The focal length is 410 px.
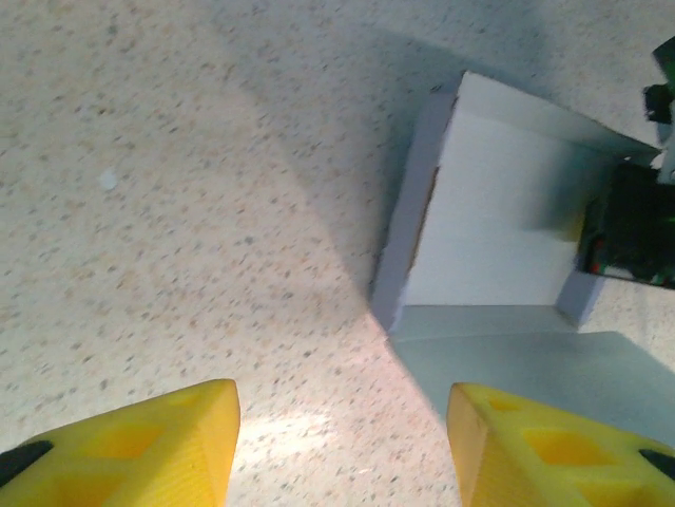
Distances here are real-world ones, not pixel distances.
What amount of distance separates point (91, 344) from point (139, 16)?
15.8 cm

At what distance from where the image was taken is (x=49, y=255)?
0.587ft

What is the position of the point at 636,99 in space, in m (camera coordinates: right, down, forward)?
(0.313, -0.160, 0.424)

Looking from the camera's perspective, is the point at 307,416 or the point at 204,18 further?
the point at 307,416

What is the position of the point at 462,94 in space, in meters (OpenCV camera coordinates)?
(0.070, -0.088, 0.227)

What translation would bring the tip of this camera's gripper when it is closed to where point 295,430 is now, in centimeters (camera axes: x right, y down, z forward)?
(-2.5, 6.8, 14.3)

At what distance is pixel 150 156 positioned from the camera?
0.20 m

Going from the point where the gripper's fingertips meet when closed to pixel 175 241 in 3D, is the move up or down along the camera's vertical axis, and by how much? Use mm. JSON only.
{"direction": "up", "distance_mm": 40}

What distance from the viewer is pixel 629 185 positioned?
0.24m

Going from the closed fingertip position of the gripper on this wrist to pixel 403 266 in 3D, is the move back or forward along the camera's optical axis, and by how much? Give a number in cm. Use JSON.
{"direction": "forward", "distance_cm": 13.6}

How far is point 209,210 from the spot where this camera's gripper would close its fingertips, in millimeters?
148

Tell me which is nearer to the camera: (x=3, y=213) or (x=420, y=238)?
(x=3, y=213)

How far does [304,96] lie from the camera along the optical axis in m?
0.24

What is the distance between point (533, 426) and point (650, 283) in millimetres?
232

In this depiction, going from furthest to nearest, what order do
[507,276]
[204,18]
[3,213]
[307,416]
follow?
[507,276] → [307,416] → [204,18] → [3,213]

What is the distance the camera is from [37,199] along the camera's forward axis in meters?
0.18

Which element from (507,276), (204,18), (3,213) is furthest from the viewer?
(507,276)

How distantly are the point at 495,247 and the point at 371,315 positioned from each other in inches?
4.42

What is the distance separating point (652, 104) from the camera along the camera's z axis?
0.26 metres

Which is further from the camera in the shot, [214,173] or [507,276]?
[507,276]

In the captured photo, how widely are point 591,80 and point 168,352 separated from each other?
427 mm

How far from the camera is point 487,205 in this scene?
290 mm

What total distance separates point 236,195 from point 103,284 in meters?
0.08

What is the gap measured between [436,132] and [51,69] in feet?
0.61

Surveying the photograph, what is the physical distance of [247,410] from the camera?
0.22 metres

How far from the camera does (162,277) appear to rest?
202 mm

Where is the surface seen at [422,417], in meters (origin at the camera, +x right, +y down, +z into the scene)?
(0.059, 0.114, 0.283)
